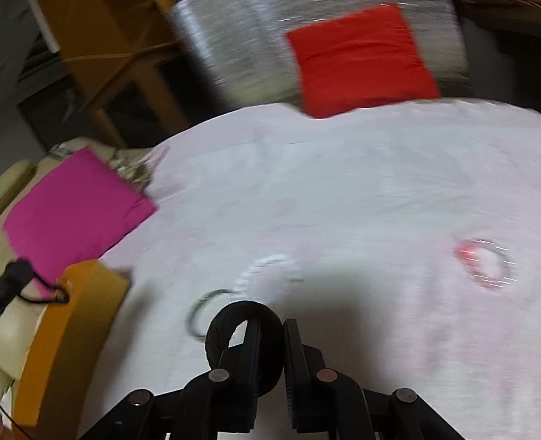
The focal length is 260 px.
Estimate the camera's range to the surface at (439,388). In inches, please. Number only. 4.2
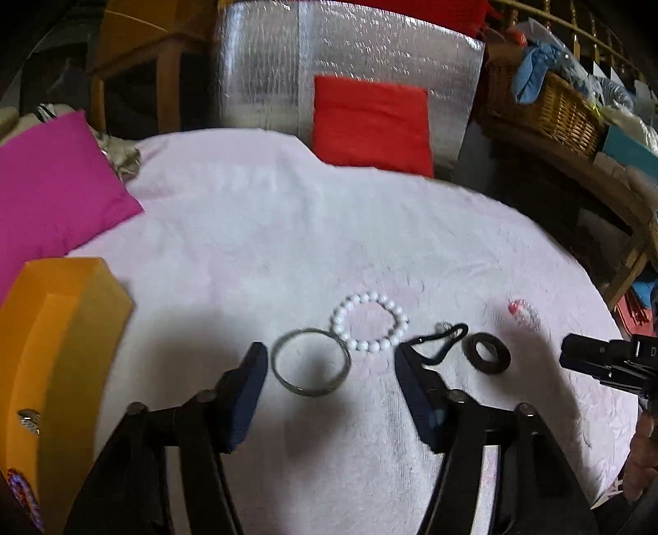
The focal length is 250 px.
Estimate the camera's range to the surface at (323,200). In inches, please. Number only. 15.7
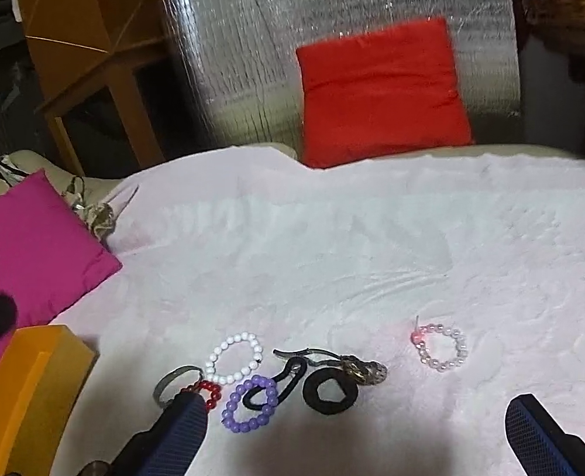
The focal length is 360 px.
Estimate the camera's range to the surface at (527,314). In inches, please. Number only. 10.9
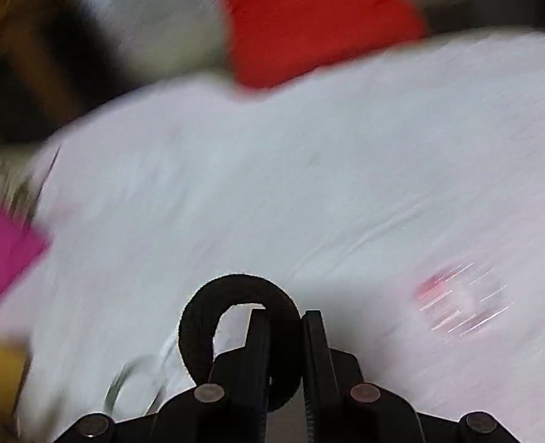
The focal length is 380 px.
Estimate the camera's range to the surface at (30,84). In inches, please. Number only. 32.4
